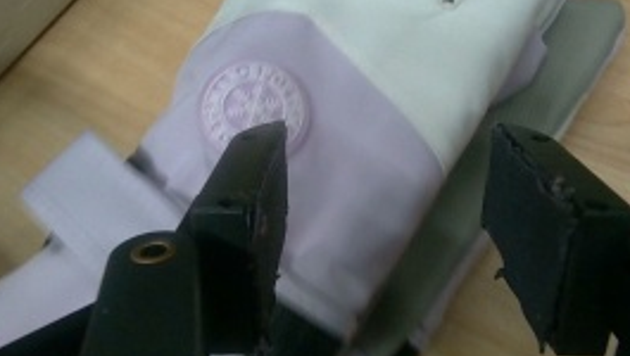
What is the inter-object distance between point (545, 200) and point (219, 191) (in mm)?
49

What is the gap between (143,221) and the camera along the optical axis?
11.3cm

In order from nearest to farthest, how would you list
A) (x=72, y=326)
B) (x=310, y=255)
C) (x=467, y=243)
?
(x=72, y=326) < (x=310, y=255) < (x=467, y=243)

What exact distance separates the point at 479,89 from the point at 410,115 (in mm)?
19

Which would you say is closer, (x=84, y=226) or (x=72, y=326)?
(x=72, y=326)

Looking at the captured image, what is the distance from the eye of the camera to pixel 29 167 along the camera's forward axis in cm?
24.7

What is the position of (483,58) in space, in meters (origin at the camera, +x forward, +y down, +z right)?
(0.122, -0.029, 0.041)

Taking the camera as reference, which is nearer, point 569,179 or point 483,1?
point 569,179

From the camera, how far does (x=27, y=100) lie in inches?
10.38

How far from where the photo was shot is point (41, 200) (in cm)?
12.4

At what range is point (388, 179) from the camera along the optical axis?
10.8 centimetres

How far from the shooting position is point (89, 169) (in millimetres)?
128

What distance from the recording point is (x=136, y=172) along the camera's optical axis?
127mm

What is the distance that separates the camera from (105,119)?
24.7 cm

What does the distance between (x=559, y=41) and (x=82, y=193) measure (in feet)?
0.540

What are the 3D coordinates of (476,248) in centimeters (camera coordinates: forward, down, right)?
(17.4, 2.4, 5.5)

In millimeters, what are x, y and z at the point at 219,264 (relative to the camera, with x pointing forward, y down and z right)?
(74, 12, -13)

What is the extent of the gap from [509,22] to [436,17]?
19 mm

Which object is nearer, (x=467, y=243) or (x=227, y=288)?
(x=227, y=288)

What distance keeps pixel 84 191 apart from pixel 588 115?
17.3 cm

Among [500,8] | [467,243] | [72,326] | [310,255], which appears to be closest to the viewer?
[72,326]

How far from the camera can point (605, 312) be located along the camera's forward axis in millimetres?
75

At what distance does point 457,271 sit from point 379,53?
8.4 centimetres
